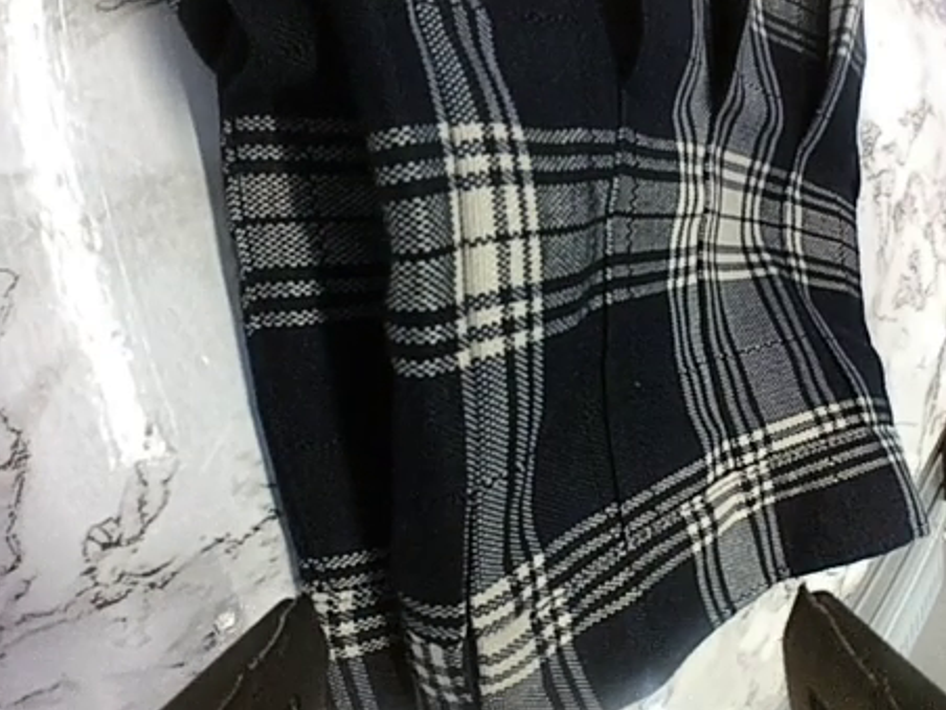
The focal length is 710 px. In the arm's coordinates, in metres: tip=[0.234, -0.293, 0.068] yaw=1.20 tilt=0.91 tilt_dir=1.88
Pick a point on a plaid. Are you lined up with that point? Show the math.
Plaid: pixel (520, 11)
Spot straight below the gripper: (425, 584)
Error right in the picture ≈ 0.013 m
Error up in the picture ≈ 0.104 m
Picture right, in the arm's axes = (cos(yaw), sin(yaw)) = (cos(1.20), sin(1.20)) = (0.362, 0.932)
Picture up, in the arm's axes = (-sin(yaw), cos(yaw)) = (-0.932, 0.362)
Move = error right × picture right + error up × picture up = 0.013 × (0.362, 0.932) + 0.104 × (-0.932, 0.362) = (-0.092, 0.050) m
New position = tip + move = (0.234, -0.293) + (-0.092, 0.050) = (0.142, -0.243) m
Length of the move = √((-0.092)² + 0.050²) = 0.105 m
Lined up (within 0.02 m)? 0.105 ≥ 0.02, so no
